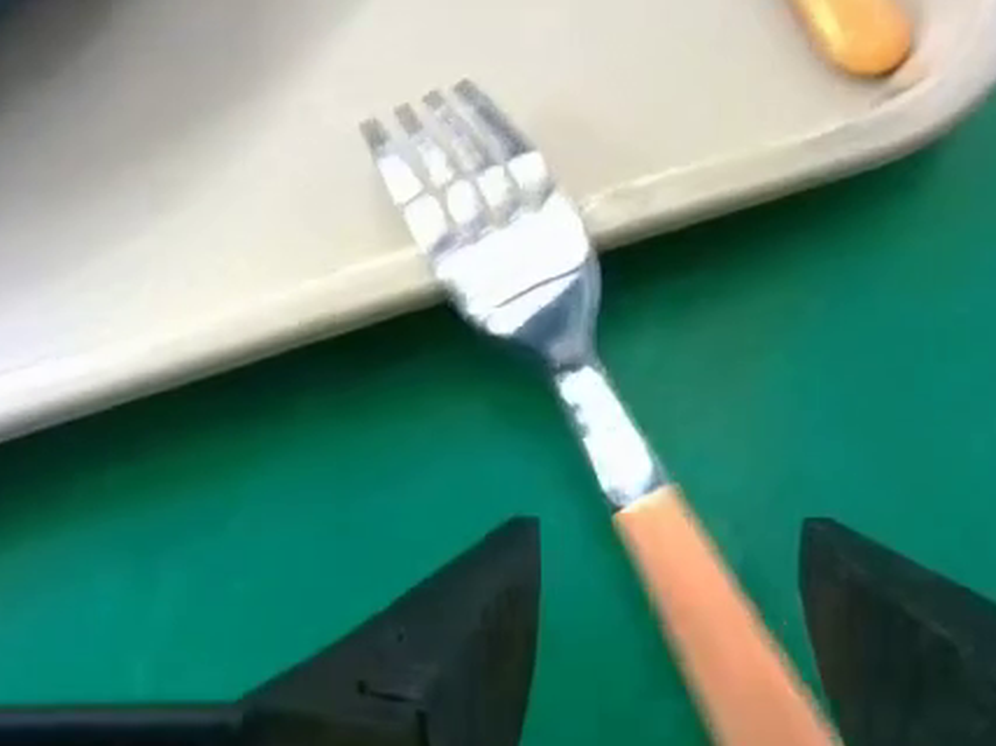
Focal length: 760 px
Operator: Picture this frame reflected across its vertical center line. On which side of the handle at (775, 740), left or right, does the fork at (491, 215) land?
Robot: right
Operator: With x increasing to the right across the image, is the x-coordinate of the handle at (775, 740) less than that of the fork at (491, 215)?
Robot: no
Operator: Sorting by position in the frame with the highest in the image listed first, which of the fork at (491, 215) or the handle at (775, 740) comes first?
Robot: the fork
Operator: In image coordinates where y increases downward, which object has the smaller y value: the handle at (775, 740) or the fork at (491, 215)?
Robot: the fork
